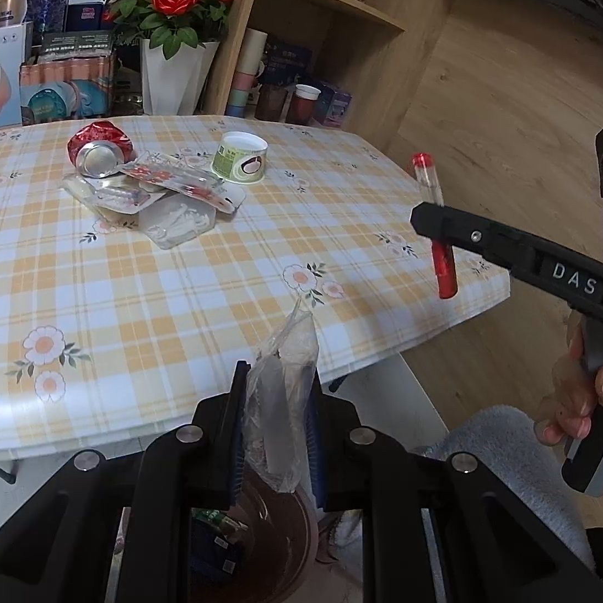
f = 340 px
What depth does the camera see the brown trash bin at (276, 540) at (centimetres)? Around 46.1 cm
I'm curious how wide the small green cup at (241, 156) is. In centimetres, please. Around 7.6 cm
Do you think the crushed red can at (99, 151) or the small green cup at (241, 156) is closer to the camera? The crushed red can
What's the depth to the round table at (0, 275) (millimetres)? Around 258 mm
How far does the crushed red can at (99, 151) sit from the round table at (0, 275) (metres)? Around 0.206 m
